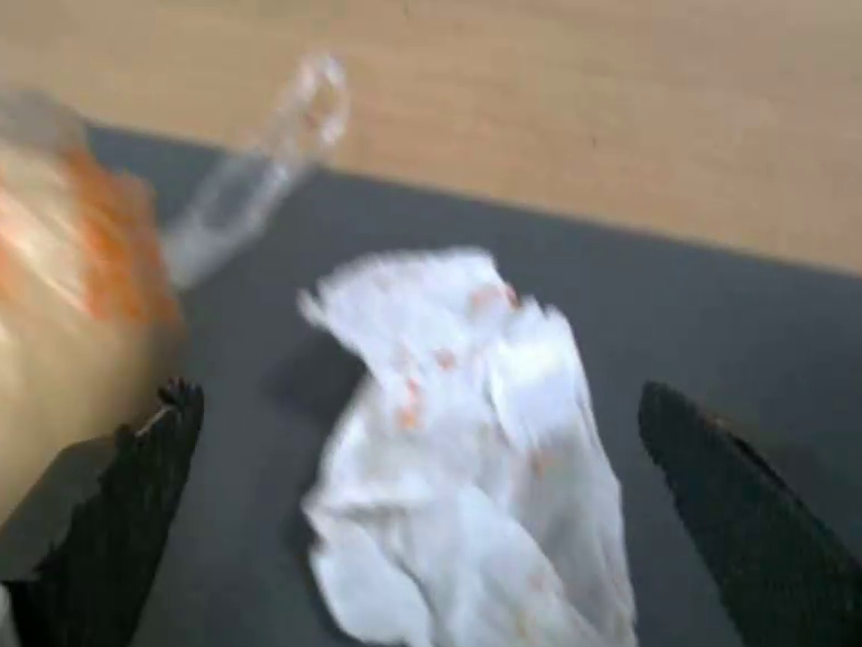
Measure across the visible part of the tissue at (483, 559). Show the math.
True size ≈ 6.5 cm
Opposite edges: (350, 634), (618, 485)
Size in pixels = √((618 - 350)² + (634 - 485)²) = 307 px
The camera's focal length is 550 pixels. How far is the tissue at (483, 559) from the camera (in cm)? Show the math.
Depth = focal length · true size / size in pixels = 550 · 6.5 / 307 = 11.6 cm
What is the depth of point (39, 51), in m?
0.223
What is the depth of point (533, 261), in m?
0.185
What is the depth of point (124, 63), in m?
0.223
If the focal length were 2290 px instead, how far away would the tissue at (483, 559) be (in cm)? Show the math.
Depth = focal length · true size / size in pixels = 2290 · 6.5 / 307 = 48.5 cm
